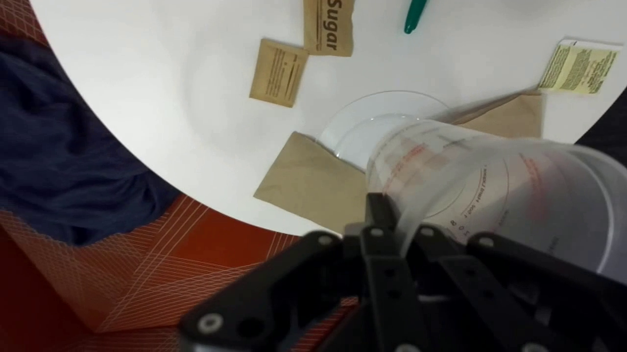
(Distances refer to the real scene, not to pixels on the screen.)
The spot at pixel (581, 123) and the spot at pixel (529, 35) are 5.2 inches apart.
The depth of the spot at pixel (445, 326) is 3.4 inches.
In the real scene, the spot at pixel (175, 166) and the spot at pixel (552, 34) are separated by 16.7 inches, point to point.
Comparing how far the spot at pixel (529, 23) and the spot at pixel (175, 166) are from the camera, the farther is the spot at pixel (175, 166).
The spot at pixel (552, 34) lies at roughly 13.8 inches from the camera.
The scene depth at the spot at pixel (529, 35) is 13.8 inches.
From the lens, the spot at pixel (600, 77) is about 14.7 inches away.
